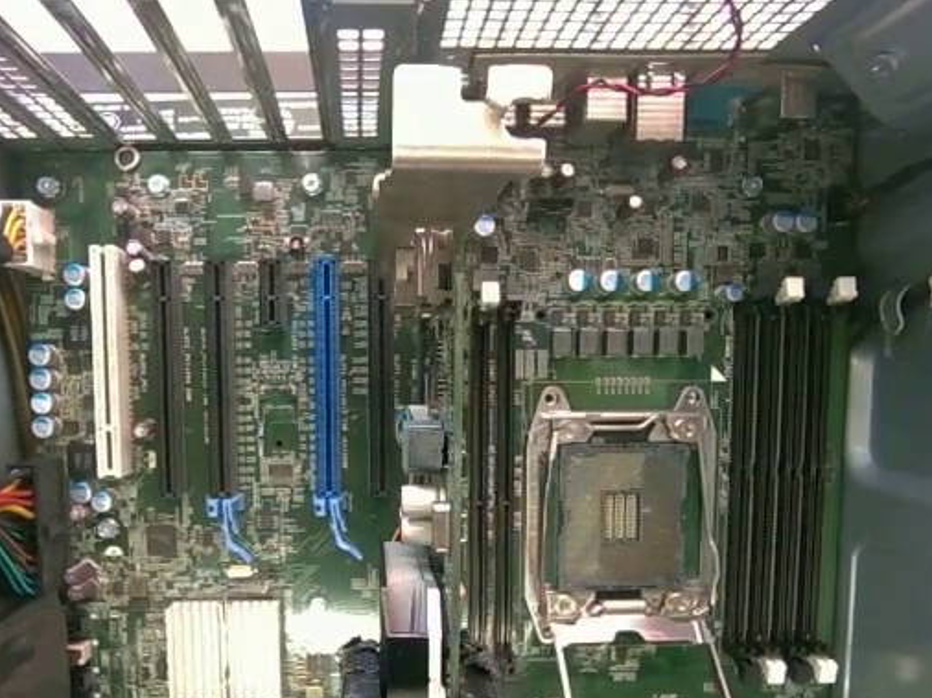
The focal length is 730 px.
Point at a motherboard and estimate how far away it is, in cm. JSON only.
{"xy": [634, 304], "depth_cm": 28.1}
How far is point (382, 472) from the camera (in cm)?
27.9
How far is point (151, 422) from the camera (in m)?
0.28
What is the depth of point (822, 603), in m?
0.29
